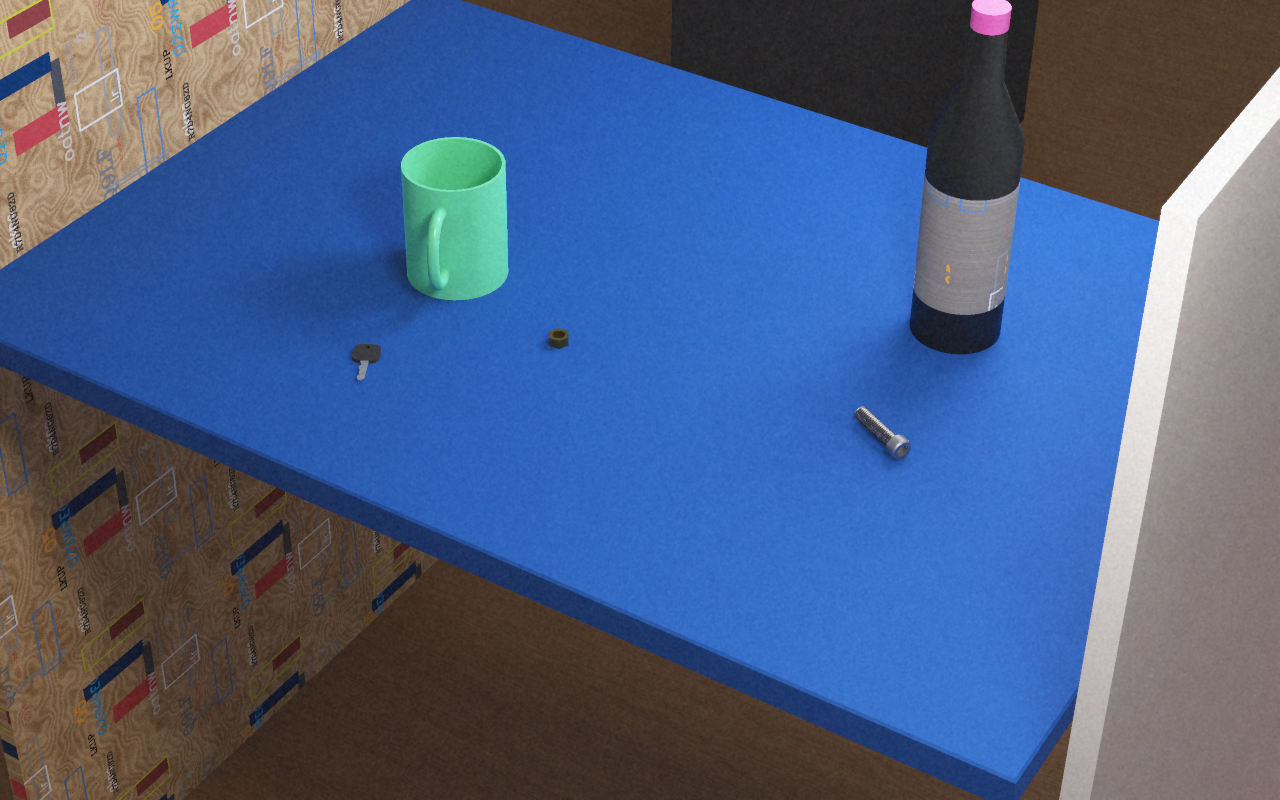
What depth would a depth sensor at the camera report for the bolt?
roughly 183cm

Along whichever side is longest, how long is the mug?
roughly 14cm

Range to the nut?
roughly 193cm

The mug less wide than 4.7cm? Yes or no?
no

